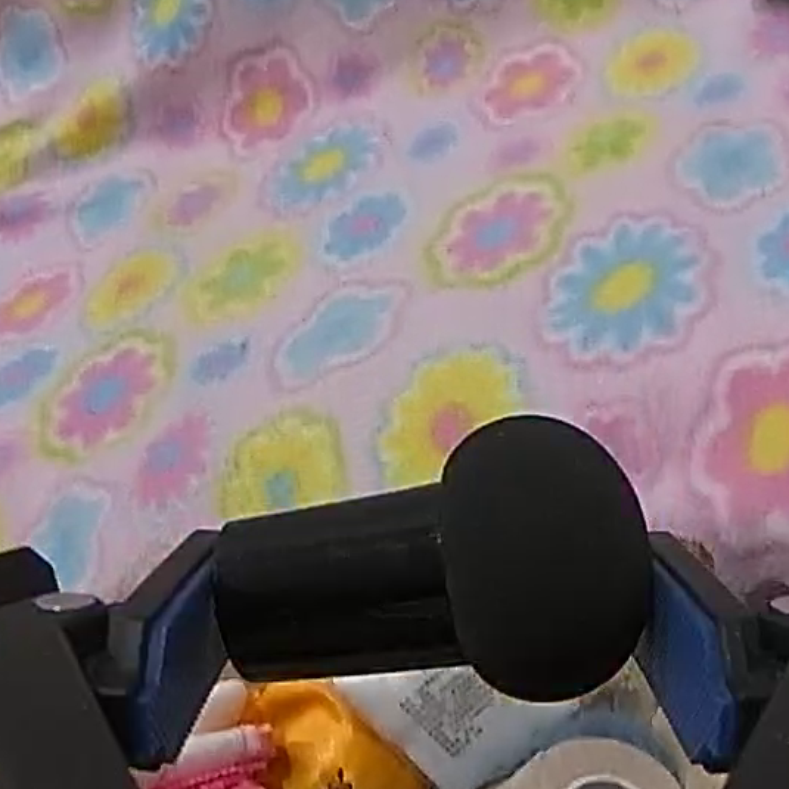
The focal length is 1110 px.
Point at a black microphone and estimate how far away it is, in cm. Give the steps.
Position in the image: (519, 568)
Edge pixels: (214, 558), (651, 558)
Apparent span = 651 - 214 = 437 px
True span ≈ 5.0 cm
Distance from the camera = focal length × true span / apparent span = 1110 × 5.0 / 437 = 12.7 cm
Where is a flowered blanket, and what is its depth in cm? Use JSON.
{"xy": [347, 96], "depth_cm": 62.4}
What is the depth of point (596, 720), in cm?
30.9
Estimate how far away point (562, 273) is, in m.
0.43
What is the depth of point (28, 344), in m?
0.53
